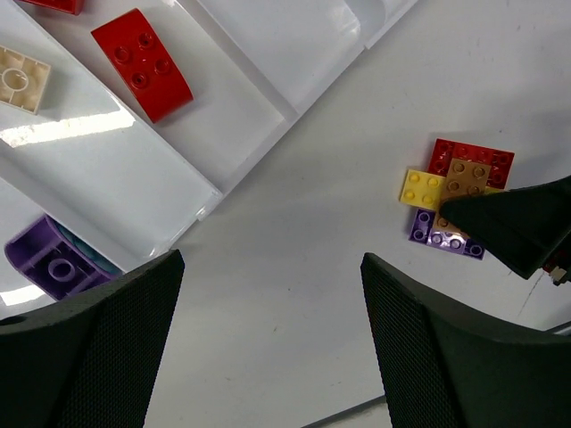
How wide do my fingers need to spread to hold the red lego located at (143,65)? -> 1.2 inches
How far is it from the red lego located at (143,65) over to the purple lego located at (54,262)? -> 5.2 inches
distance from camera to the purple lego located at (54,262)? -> 8.4 inches
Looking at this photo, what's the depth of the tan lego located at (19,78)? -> 8.1 inches
